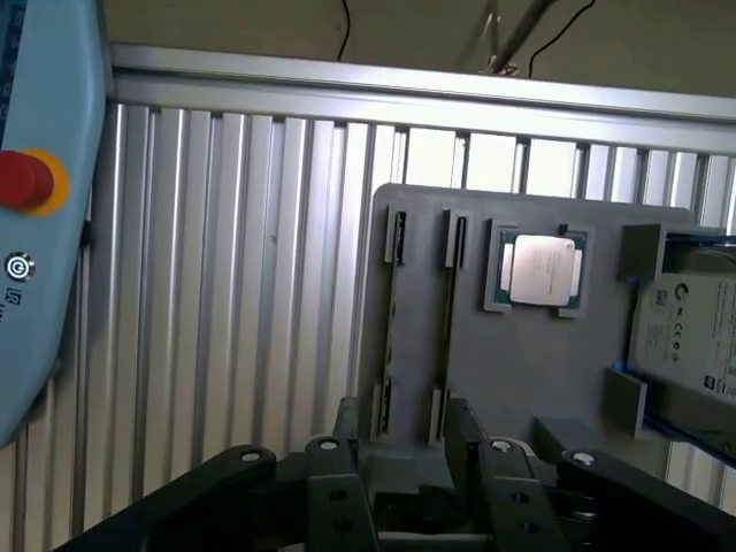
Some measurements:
The Euclidean distance from the ram near (391,323) to the holder near (518,368) measures 90 millimeters.
For the hard drive near (689,334) versus the holder near (518,368), closer to the camera is the hard drive.
distance from the point at (719,362) to the point at (505,273) is roughly 115 millimeters
